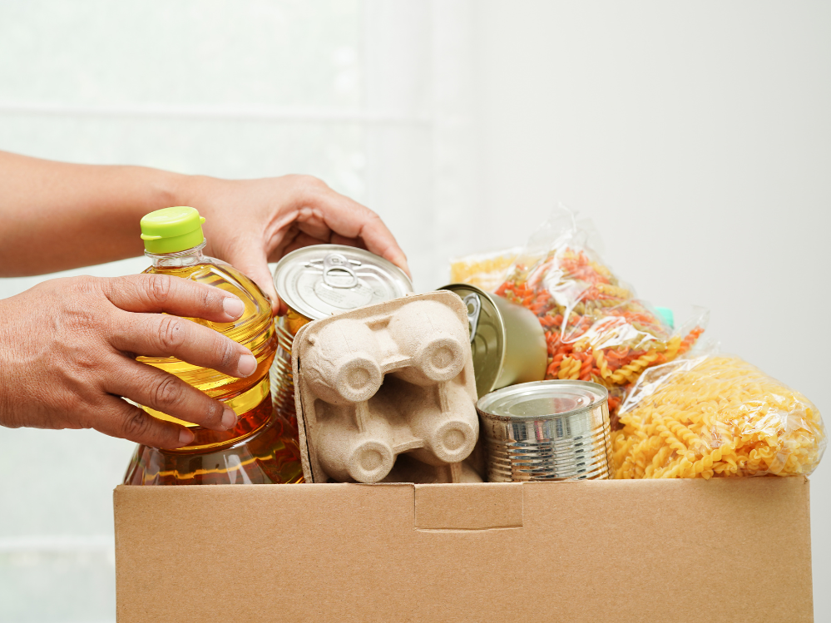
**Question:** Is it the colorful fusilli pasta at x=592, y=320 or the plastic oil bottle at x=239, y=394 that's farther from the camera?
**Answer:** The colorful fusilli pasta

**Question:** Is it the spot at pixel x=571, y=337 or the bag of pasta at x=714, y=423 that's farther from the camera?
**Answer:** The spot at pixel x=571, y=337

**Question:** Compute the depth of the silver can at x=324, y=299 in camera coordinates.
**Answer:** 568 mm

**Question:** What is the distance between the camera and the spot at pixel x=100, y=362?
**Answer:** 489 mm

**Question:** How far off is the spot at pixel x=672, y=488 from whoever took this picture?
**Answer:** 491 mm

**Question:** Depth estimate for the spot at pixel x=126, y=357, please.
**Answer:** 496 mm

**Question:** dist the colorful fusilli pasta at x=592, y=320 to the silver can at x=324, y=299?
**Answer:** 186 mm

